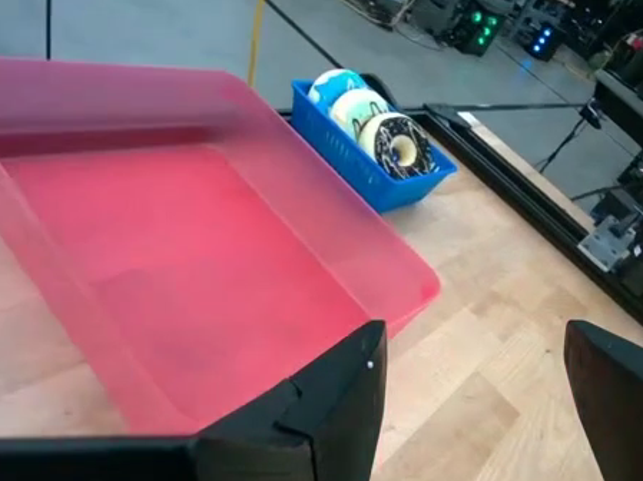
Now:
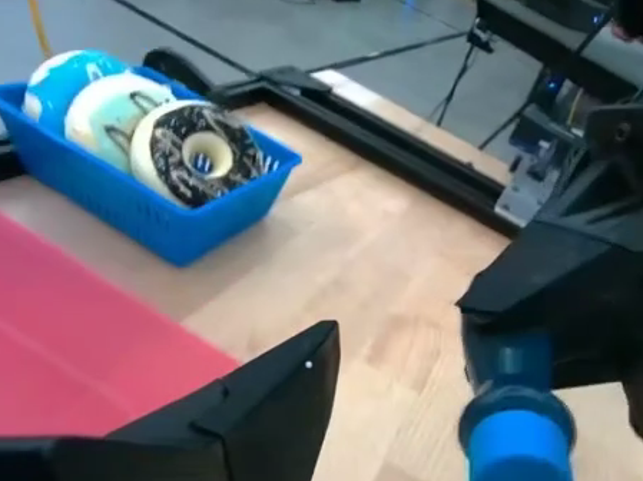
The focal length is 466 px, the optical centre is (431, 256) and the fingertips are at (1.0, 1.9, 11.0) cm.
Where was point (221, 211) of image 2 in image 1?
[403, 188]
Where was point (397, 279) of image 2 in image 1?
[498, 270]
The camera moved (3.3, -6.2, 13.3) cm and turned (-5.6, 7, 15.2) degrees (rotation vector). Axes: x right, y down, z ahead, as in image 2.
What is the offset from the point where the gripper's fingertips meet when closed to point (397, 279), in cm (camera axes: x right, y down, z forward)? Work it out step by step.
Same point in image 1: (498, 270)
Lens distortion: small
Without the rotation = (498, 270) rotated by (5.6, -7, -15.2) degrees = (437, 214)
Shift in y = 214 − 279 = -65 px
Pixels from centre = 214 − 256 = -42 px
Depth = (focal length × move down − pixels from centre × move ahead) / shift = (466 × (-6.2) − (-42) × 13.3) / (-65) = (-2889.2 − (-558.6)) / (-65) = -2330.6 / (-65) = 35.9 cm
Right of the camera = (x − centre x) × depth / focal length = (397 − 431) × 35.9 / 466 = -2.6 cm
Down from the camera = (y − centre y) × depth / focal length = (279 − 256) × 35.9 / 466 = 1.8 cm
Offset = (right, down, depth) − fingertips = (-2.6, 1.8, 35.9) − (1.0, 1.9, 11.0) = (-3.6, -0.1, 24.9) cm
Between the fingers? no
